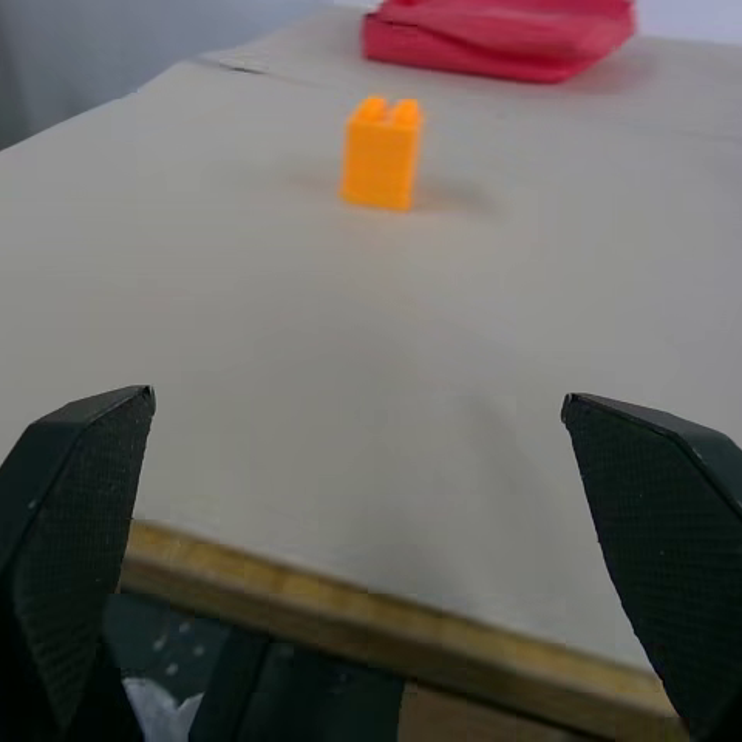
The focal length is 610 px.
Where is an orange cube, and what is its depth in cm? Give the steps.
Pixel: (381, 150)
Edges: (375, 207), (386, 99)
Size in pixels = sqrt((386 - 375)^2 + (207 - 99)^2) = 109 px
Physical size: about 4.7 cm
Depth = focal length * physical size / size in pixels = 610 * 4.7 / 109 = 26.3 cm
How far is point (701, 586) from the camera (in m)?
0.070
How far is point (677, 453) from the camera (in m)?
0.070
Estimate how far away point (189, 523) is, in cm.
13.6
